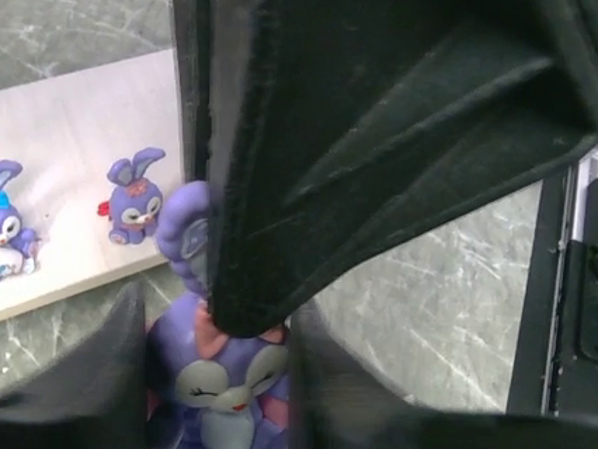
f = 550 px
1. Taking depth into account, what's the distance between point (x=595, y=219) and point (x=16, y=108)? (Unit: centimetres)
About 53.1 centimetres apart.
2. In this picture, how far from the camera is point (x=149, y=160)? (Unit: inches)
13.2 inches or so.
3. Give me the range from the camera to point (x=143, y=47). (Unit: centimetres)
About 58.7 centimetres from the camera.
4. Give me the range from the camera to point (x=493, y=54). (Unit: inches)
Depth: 3.2 inches.
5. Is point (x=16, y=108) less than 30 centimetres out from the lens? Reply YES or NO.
NO
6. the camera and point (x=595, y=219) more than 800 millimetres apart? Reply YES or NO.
NO
